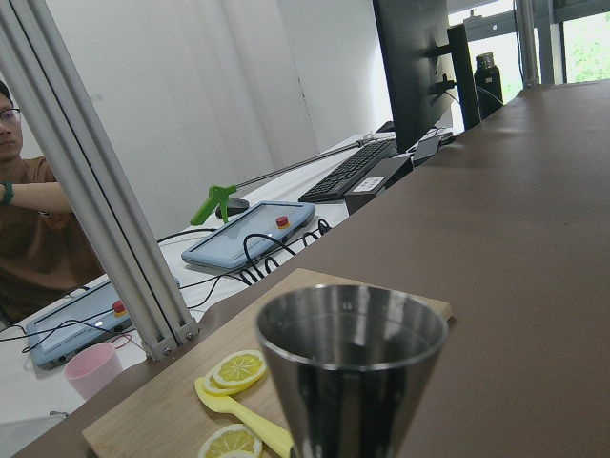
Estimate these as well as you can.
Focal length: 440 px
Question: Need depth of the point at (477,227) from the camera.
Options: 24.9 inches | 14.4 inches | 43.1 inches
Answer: 24.9 inches

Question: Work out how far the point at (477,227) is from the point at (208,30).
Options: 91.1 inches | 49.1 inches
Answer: 91.1 inches

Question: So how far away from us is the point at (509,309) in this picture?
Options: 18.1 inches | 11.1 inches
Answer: 18.1 inches

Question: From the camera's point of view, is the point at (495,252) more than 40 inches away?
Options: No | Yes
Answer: No

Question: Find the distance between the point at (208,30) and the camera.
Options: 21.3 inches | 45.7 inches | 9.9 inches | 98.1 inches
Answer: 98.1 inches

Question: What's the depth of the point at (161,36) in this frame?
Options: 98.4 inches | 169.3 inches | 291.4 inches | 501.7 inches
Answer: 98.4 inches

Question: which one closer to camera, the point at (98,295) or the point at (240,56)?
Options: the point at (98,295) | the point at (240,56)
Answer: the point at (98,295)

